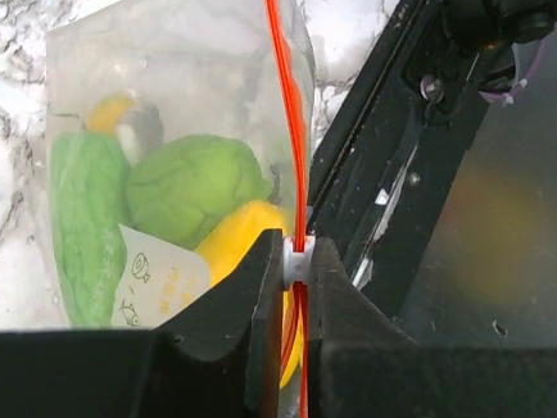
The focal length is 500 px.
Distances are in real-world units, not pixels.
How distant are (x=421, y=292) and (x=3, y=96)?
0.392 meters

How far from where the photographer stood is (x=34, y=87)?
0.356 m

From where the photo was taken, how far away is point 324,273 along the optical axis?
0.357 feet

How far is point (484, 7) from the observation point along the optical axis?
0.464m

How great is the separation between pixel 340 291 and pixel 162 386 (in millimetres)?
65

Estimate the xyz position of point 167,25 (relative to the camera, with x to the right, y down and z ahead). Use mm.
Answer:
(-84, -141, 383)

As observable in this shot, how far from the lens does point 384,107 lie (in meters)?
0.485

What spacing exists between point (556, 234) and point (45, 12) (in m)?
0.578

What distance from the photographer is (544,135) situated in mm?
587

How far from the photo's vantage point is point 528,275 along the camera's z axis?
0.562m

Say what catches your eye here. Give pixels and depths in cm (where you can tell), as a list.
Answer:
- bag (161,41): 37.7 cm
- zipper (272,1)

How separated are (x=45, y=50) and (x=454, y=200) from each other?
39.7cm

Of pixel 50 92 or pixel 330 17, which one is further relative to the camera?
pixel 330 17

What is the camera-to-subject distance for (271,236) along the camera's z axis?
0.456 ft

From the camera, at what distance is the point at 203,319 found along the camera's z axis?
8.5cm

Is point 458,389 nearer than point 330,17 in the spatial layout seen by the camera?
Yes

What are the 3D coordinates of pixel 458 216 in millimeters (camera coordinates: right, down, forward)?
(191, 7, 520)

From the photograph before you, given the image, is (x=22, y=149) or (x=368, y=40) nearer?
(x=22, y=149)
